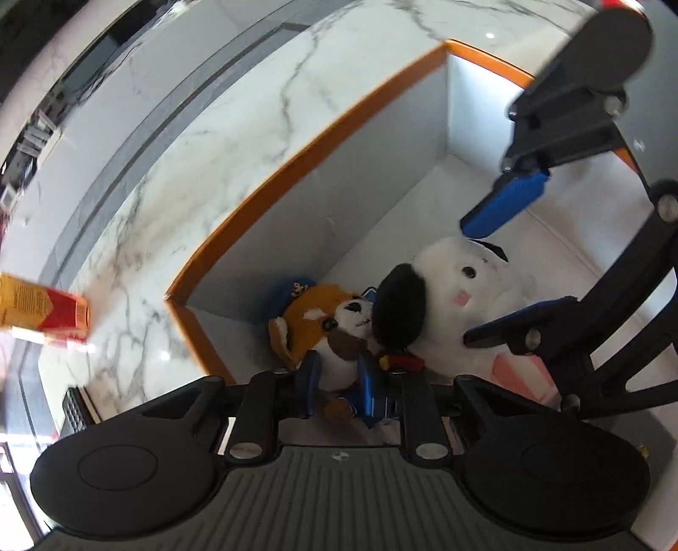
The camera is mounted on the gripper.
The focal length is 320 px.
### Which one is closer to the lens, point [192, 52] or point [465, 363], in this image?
Point [465, 363]

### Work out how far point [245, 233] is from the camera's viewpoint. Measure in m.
0.145m

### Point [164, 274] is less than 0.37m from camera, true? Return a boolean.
True

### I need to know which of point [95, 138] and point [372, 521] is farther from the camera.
Point [95, 138]

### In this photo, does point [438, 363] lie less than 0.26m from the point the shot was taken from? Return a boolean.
True

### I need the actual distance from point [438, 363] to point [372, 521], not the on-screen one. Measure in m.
0.118m

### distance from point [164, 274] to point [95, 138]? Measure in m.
1.318m

